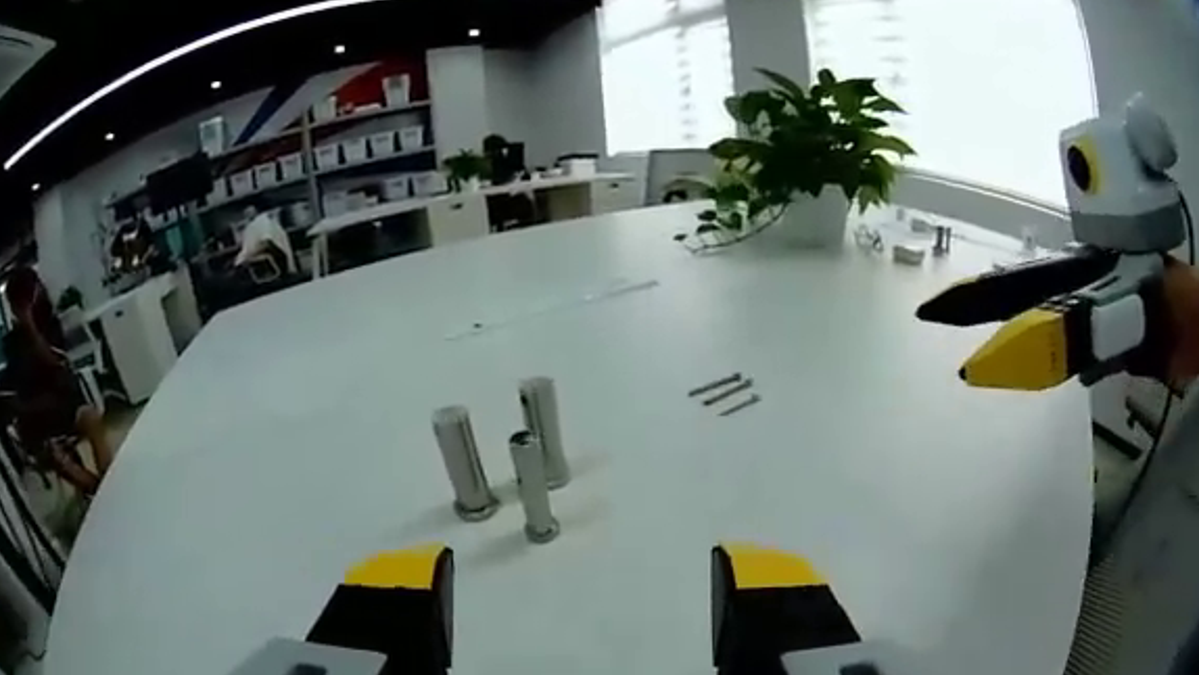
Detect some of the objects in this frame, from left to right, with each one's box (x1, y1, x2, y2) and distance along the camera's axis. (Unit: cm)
- white storage bin: [278, 153, 305, 182]; 400.7 cm
- white desk: [307, 173, 643, 278]; 276.7 cm
- white storage bin: [322, 190, 349, 217]; 435.5 cm
- white storage bin: [368, 130, 397, 159]; 439.4 cm
- white storage bin: [382, 75, 409, 107]; 428.4 cm
- white storage bin: [382, 176, 412, 203]; 460.7 cm
- white storage bin: [399, 125, 424, 150]; 454.4 cm
- white storage bin: [412, 171, 449, 196]; 472.0 cm
- silver metal cylinder: [432, 405, 499, 522]; 22.9 cm
- green potted plant: [441, 148, 491, 192]; 320.7 cm
- silver metal cylinder: [510, 430, 560, 543]; 21.4 cm
- silver metal cylinder: [520, 376, 570, 489]; 22.8 cm
- green potted plant: [681, 69, 915, 247]; 66.4 cm

